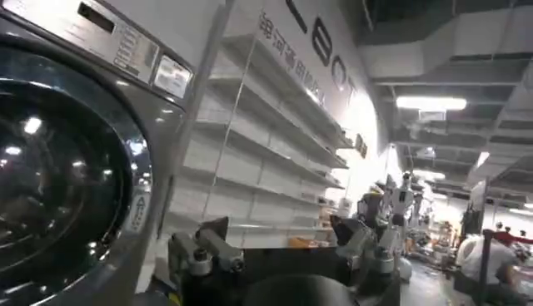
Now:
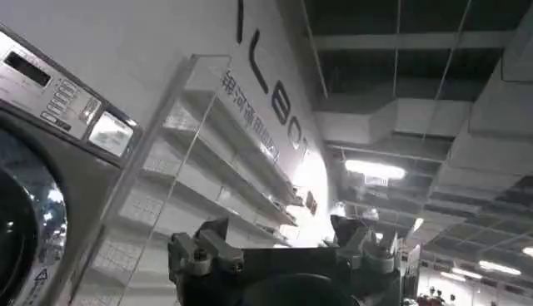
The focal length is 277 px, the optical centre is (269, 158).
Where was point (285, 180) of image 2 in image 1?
[333, 123]
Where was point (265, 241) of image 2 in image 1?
[317, 185]
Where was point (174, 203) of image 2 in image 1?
[229, 151]
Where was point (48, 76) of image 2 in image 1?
[113, 24]
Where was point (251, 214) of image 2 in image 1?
[303, 159]
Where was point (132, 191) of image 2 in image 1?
[190, 142]
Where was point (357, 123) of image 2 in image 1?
[409, 53]
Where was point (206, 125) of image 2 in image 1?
[250, 72]
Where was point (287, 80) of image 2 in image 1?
[327, 14]
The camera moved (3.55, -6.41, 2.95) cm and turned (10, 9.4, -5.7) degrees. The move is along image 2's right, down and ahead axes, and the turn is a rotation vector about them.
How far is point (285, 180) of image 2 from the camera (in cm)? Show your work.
In image 1: (333, 123)
Lens distortion: small
Without the rotation = (333, 123) rotated by (-10, -9.4, 5.7) degrees = (287, 176)
Parallax in y = 176 - 180 = -4 px, too small to triangulate
Depth by eye ≈ 364.2 cm
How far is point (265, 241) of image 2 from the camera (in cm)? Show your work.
In image 1: (317, 185)
Lens distortion: small
Without the rotation = (317, 185) rotated by (-10, -9.4, 5.7) degrees = (266, 237)
Parallax in y = 237 - 241 = -4 px, too small to triangulate
Depth by eye ≈ 413.7 cm
